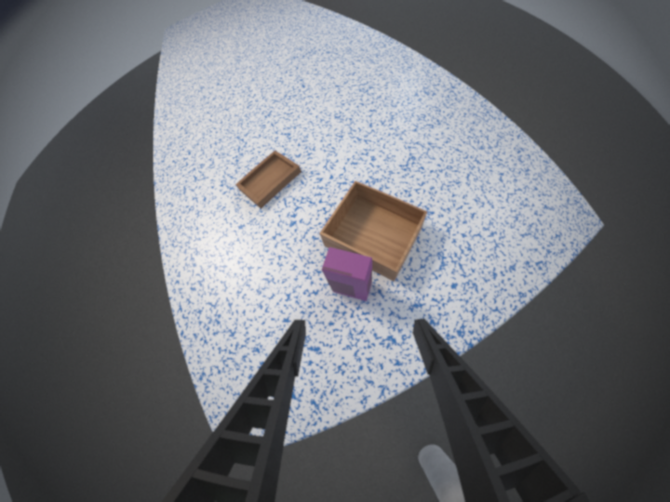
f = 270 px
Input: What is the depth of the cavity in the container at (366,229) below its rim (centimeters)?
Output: 2.9
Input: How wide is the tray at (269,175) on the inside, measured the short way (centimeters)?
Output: 4.2
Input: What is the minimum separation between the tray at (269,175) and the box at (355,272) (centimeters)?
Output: 13.3
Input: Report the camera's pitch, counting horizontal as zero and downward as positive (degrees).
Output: 66
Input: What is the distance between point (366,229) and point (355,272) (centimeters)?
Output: 10.2
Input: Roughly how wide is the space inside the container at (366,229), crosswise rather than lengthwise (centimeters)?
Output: 6.9
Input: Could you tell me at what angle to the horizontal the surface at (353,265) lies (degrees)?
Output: 0
